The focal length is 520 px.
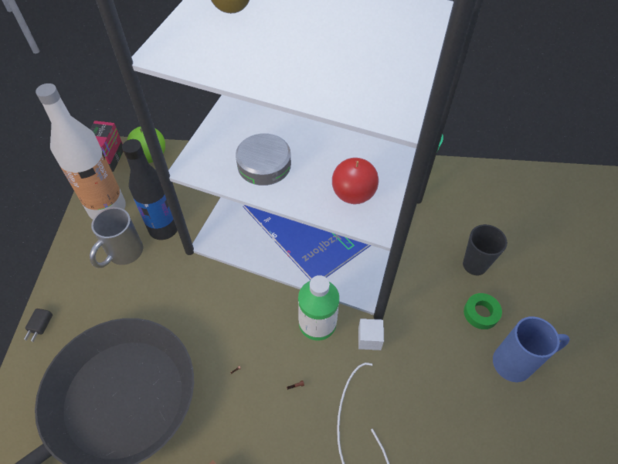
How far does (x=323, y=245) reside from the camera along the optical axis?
0.99 m

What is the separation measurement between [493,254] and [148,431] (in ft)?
2.08

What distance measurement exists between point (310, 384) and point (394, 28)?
55.7cm

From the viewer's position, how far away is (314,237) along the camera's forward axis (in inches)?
39.21

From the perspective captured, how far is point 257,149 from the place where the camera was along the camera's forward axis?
805 millimetres

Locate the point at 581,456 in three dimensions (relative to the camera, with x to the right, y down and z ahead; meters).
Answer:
(0.417, 0.343, 0.800)

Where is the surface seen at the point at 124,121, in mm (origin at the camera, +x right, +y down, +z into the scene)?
(-741, -446, 2100)

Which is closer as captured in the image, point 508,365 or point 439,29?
point 439,29

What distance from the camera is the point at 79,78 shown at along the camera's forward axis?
224.2 centimetres

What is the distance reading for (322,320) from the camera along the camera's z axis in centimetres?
83.5

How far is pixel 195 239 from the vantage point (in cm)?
100.8

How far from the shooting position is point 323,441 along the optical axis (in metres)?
0.81

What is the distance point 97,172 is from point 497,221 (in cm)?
77.1

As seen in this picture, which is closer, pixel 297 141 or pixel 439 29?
pixel 439 29

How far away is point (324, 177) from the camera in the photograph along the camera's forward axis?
0.82 meters

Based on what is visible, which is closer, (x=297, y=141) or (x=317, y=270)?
(x=297, y=141)

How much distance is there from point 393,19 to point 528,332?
52.7cm
